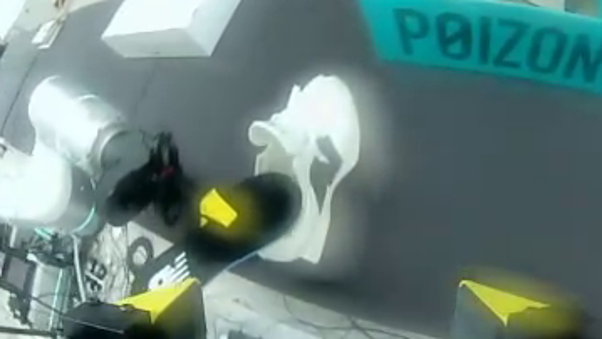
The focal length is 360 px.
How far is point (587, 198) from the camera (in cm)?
39.7
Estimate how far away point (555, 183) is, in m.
0.42
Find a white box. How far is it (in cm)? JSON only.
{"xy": [180, 7], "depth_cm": 67.7}
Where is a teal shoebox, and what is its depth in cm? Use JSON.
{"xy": [443, 29], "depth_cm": 45.5}
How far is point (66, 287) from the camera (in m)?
1.51
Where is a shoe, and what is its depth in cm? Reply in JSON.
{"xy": [309, 141], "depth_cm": 46.0}
